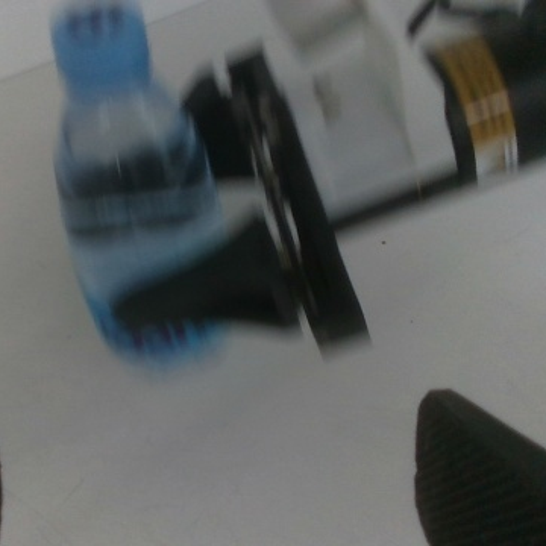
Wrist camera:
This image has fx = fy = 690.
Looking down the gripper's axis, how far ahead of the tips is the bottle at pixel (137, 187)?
15.3 cm
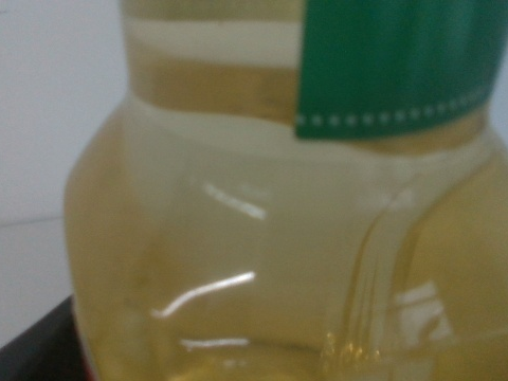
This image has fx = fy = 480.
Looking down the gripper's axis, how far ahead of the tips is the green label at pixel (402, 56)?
22.3 cm
